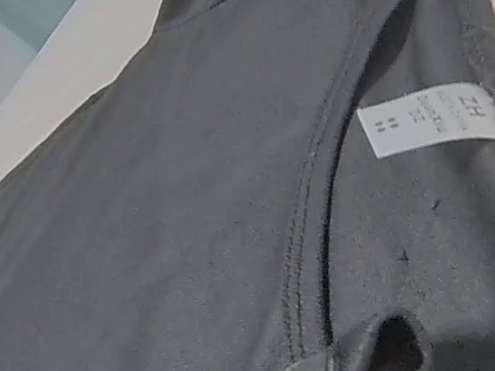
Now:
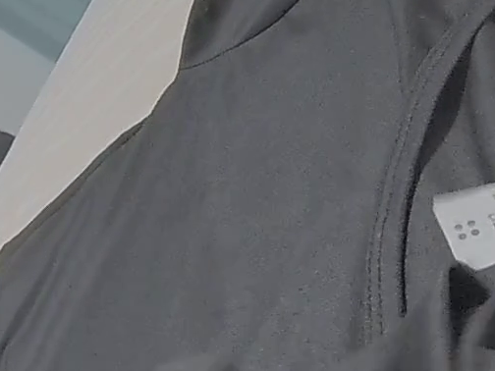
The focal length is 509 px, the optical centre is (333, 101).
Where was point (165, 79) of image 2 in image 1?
[139, 42]
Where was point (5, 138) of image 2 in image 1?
out of view
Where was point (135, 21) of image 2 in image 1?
[120, 1]
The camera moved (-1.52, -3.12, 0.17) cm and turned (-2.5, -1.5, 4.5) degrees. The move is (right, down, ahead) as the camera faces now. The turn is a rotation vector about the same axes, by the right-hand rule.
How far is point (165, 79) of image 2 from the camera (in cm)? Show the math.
Match in image 1: (139, 42)
Lens distortion: too large to triangulate
Depth by eye ≈ 39.8 cm
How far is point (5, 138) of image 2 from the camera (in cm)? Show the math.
Match in image 1: out of view, so can't triangulate
Depth by eye ≈ 210.6 cm
